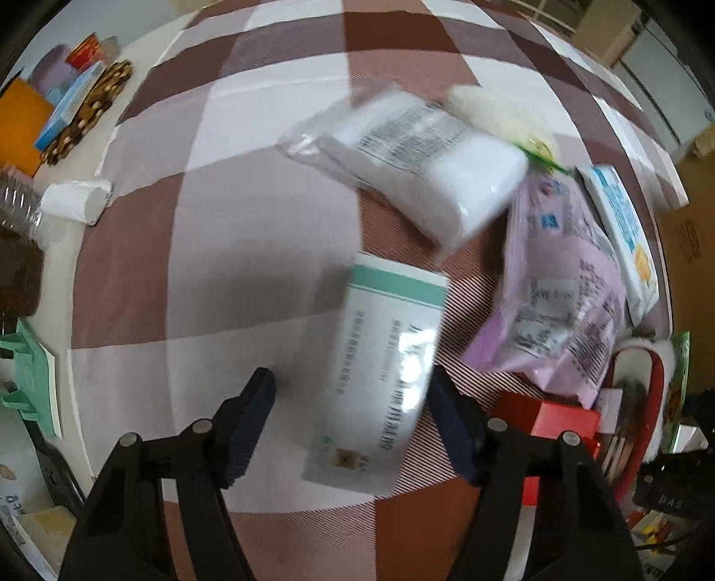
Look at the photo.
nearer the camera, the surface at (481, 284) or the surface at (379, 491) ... the surface at (379, 491)
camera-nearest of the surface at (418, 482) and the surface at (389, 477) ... the surface at (389, 477)
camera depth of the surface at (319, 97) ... 5 in
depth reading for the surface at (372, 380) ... 3 in
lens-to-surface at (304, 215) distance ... 5 in
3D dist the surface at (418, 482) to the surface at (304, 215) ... 5 in
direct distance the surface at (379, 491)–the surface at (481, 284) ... 4 in
